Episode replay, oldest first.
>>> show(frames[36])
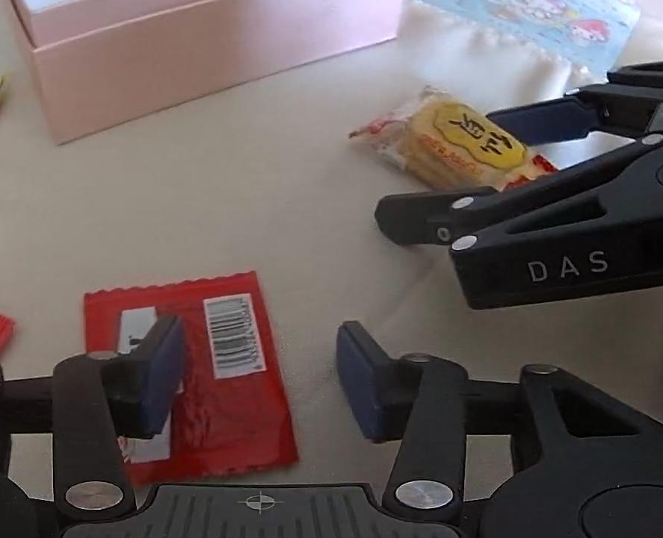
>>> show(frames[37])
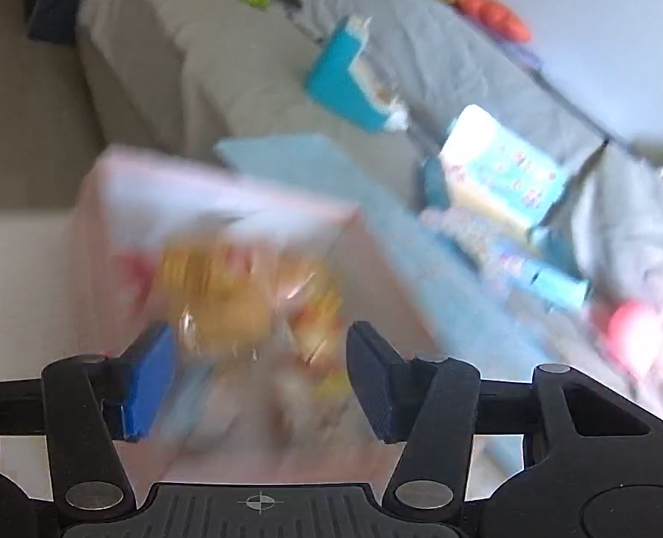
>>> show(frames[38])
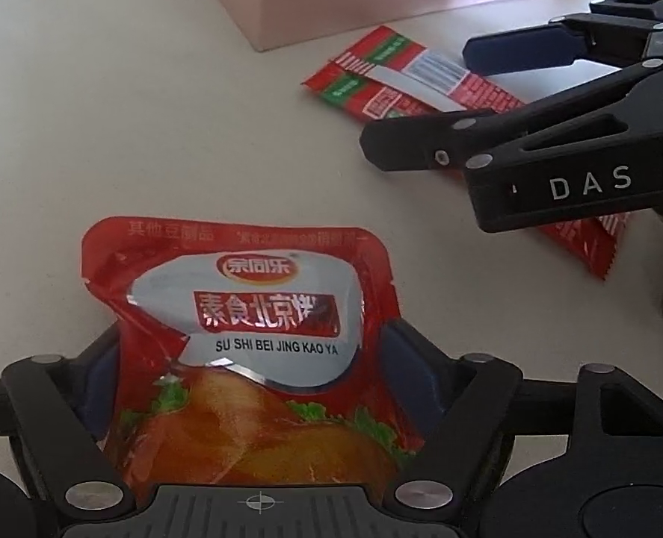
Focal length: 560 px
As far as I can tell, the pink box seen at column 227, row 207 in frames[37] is 35.0 cm from the camera.
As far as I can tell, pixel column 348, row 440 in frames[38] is 12.8 cm from the camera.
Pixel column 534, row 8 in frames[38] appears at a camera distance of 28.3 cm.
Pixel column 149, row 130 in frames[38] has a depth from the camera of 20.4 cm.
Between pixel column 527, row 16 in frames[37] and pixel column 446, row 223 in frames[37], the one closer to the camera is pixel column 446, row 223 in frames[37].
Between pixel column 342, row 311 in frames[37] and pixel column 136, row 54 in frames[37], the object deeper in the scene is pixel column 136, row 54 in frames[37].
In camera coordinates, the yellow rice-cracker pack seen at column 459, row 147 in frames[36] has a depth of 21.7 cm.
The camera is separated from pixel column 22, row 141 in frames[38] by 19.3 cm.
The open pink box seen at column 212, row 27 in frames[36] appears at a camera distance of 23.0 cm.
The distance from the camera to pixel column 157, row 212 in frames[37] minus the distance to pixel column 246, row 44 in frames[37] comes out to -74.3 cm.
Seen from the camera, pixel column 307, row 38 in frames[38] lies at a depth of 23.9 cm.
